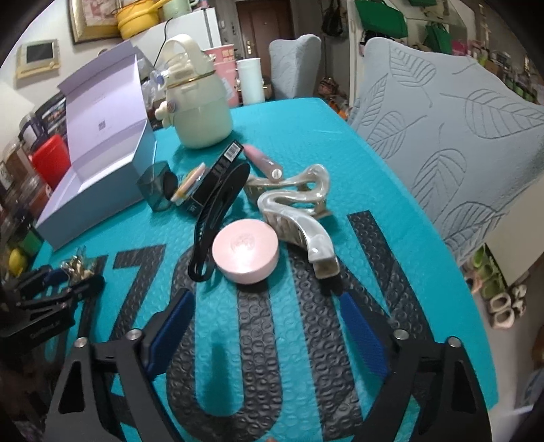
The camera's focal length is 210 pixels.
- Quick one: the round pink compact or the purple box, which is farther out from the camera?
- the purple box
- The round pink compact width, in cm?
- 4.8 cm
